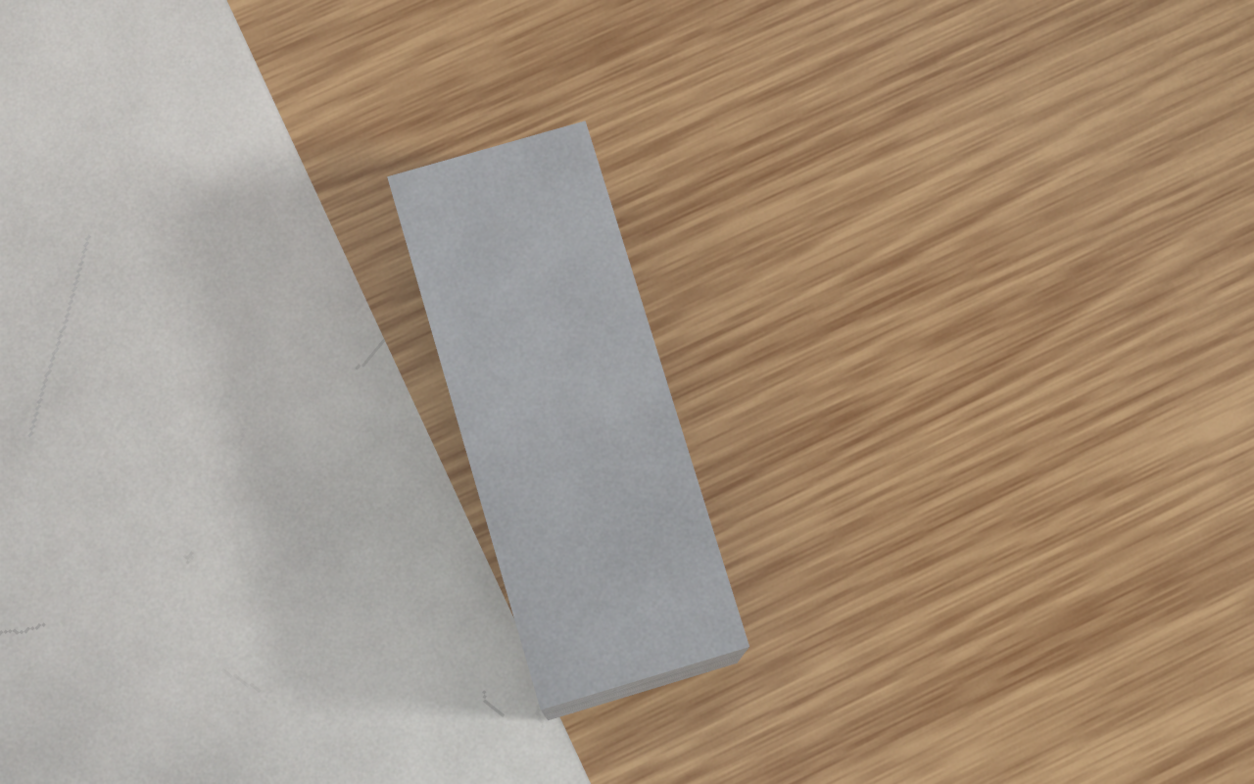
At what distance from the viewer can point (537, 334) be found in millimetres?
359

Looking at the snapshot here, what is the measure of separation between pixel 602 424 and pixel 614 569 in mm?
27

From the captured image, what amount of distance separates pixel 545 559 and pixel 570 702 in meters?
0.026

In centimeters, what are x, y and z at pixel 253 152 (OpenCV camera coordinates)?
(-7.7, -5.0, 40.5)

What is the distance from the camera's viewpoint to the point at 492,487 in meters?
0.353

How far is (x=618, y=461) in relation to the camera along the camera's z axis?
0.354 metres

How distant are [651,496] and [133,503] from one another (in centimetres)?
10.9

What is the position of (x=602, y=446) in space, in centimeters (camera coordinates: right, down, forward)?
(-0.4, 1.0, 35.4)

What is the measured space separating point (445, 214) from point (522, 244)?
0.051 ft

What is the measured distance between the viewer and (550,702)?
34.4 cm

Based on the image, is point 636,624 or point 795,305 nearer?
point 636,624

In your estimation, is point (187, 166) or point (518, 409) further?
point (187, 166)

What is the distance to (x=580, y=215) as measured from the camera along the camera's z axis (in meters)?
0.364

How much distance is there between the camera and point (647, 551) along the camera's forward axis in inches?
13.79

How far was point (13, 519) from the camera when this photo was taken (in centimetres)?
38.8

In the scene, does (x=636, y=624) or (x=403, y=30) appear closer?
(x=636, y=624)

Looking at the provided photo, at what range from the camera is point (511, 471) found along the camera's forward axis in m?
0.353

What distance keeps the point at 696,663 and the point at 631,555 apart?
0.022m

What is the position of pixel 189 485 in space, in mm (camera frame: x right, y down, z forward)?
(-87, 19, 390)

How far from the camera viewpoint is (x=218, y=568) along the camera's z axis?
0.386 metres

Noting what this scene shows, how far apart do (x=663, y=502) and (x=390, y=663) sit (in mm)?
70
